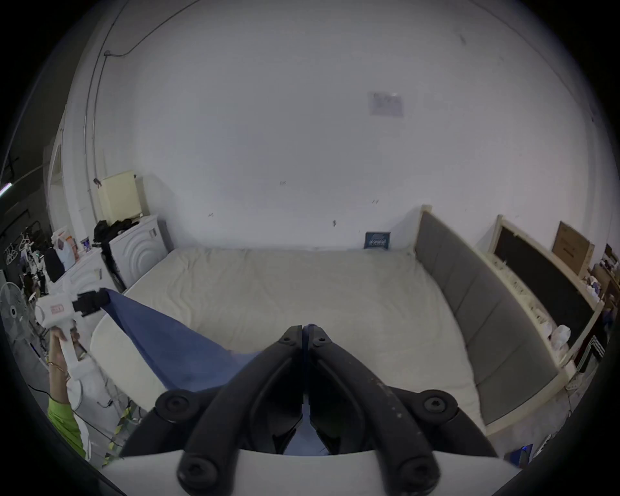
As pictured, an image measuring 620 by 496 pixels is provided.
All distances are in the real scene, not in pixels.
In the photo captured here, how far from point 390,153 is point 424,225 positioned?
1.644 feet

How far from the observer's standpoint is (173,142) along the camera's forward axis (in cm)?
107.5

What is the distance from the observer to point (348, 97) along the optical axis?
0.85 m

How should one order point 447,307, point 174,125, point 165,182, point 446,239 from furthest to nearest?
point 165,182
point 174,125
point 446,239
point 447,307

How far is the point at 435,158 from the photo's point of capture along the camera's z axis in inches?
36.87

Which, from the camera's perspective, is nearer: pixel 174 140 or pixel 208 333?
pixel 208 333

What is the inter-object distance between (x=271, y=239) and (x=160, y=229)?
4.163 ft

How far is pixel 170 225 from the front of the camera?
145.6 centimetres

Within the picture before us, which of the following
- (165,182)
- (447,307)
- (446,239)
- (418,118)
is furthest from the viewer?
(165,182)

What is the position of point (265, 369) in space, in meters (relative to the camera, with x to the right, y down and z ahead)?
(-0.019, 0.050, 0.064)

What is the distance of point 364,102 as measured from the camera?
33.67 inches

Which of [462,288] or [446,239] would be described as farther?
[446,239]

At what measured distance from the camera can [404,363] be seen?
49.7 cm

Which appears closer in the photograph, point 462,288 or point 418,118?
point 462,288

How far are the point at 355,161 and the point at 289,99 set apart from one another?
584 millimetres

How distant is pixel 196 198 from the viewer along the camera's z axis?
4.239ft

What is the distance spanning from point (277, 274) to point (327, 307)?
379 millimetres

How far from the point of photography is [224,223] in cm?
136.1

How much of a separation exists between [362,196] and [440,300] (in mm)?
782

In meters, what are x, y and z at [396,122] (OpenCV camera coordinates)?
(0.535, -0.785, 0.883)

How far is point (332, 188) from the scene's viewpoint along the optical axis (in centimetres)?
114.4

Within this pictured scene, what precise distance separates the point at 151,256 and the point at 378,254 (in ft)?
6.19

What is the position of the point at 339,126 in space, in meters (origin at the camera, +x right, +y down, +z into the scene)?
(0.181, -0.746, 0.955)
